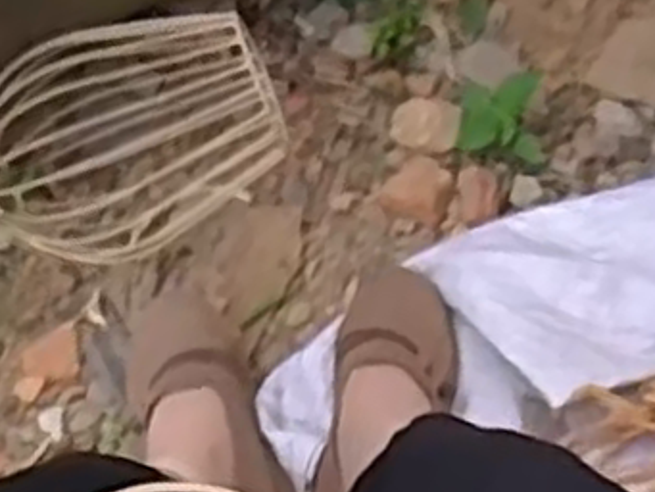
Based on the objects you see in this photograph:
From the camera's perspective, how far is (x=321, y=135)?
1147 mm

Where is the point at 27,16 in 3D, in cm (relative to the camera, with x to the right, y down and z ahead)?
(-23.2, -17.8, 103.1)

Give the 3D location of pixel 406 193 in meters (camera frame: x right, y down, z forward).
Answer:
(0.064, -0.043, 1.075)

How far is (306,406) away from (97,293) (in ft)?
0.702

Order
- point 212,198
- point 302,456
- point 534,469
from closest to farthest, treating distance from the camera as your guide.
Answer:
point 534,469 < point 302,456 < point 212,198

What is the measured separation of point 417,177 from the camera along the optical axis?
3.523 ft

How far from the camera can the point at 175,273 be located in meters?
1.069

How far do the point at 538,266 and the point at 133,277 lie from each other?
32.5cm

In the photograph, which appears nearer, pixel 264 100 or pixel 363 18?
pixel 264 100

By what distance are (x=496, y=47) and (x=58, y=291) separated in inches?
17.36

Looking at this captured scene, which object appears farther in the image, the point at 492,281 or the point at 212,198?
the point at 212,198

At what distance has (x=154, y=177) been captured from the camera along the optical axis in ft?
3.673

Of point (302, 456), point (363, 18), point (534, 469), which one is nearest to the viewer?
point (534, 469)

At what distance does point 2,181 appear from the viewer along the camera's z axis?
1.093m

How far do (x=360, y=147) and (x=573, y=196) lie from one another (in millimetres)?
190

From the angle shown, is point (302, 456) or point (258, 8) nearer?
point (302, 456)

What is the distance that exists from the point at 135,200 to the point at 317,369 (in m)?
0.237

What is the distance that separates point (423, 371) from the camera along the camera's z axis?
3.103 feet

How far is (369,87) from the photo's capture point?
46.64 inches

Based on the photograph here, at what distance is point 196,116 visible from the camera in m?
1.121

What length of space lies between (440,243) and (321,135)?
0.169 meters

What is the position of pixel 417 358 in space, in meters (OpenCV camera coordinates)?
(0.064, 0.080, 0.946)

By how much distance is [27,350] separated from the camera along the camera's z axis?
42.18 inches
